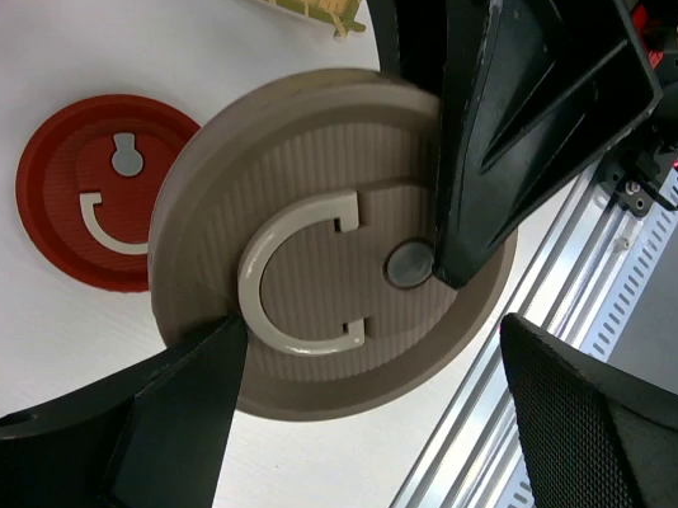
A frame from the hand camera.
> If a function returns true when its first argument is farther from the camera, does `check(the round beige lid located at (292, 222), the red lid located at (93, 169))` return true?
no
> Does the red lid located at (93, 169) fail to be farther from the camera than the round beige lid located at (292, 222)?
no
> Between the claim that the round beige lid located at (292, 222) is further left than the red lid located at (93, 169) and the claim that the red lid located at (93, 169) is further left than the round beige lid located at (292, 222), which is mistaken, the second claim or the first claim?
the first claim
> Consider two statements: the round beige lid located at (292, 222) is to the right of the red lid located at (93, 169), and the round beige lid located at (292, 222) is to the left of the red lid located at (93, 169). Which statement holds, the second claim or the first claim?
the first claim
